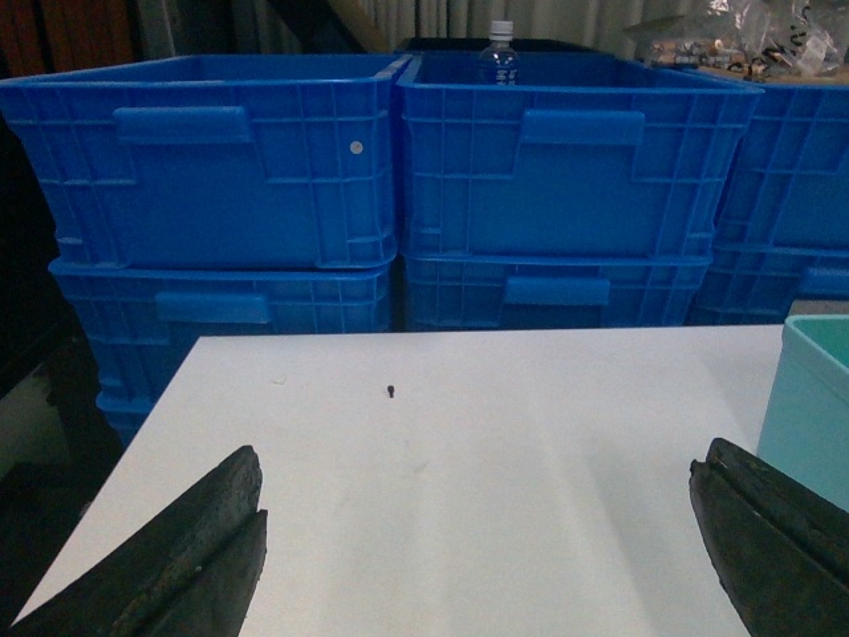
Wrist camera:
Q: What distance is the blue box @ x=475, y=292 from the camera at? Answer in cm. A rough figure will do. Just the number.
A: 54
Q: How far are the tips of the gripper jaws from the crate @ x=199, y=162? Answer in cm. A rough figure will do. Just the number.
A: 43
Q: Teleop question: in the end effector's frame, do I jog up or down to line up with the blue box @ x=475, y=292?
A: down
